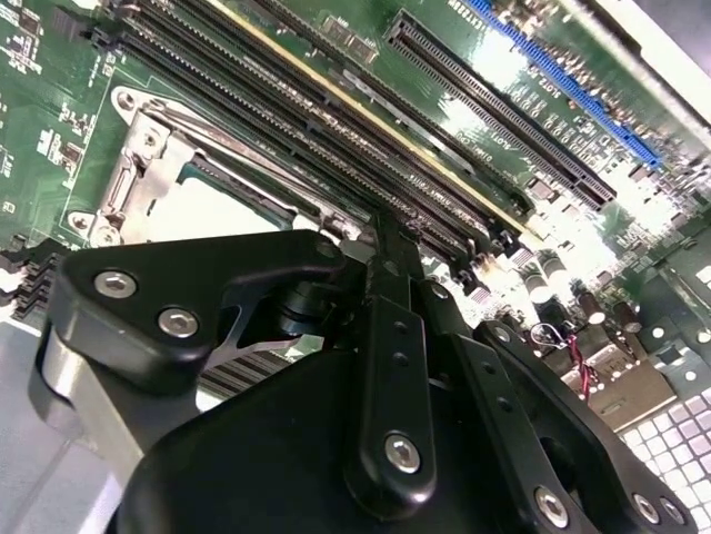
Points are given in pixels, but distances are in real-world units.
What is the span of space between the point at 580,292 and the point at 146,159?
0.170 m

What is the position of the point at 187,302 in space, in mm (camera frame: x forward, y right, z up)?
(76, -29, -6)

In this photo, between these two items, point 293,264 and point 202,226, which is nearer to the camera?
point 293,264

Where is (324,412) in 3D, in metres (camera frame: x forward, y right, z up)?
(0.072, -0.005, -0.024)

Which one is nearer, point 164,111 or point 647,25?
point 647,25

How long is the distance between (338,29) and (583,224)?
4.25 inches

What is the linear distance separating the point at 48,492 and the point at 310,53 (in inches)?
7.09

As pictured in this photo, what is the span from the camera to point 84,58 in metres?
0.136

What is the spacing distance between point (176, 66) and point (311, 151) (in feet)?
0.157

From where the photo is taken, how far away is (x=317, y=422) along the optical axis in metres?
0.069

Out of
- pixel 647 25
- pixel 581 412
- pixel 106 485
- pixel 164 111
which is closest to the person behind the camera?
pixel 647 25

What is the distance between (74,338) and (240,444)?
0.106 feet

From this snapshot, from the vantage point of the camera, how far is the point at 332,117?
139mm

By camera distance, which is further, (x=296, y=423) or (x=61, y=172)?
(x=61, y=172)

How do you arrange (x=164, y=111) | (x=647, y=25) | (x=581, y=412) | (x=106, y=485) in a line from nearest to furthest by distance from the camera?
1. (x=647, y=25)
2. (x=581, y=412)
3. (x=164, y=111)
4. (x=106, y=485)

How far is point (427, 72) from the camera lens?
0.421ft

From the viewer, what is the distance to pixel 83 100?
144 mm

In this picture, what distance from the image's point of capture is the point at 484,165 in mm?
148

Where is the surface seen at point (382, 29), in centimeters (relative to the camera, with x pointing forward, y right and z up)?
(12.7, 0.8, 6.8)

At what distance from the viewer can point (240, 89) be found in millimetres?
136

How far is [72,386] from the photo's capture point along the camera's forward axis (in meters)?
0.073

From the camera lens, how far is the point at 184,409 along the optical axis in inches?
2.78

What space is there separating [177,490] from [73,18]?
0.401ft
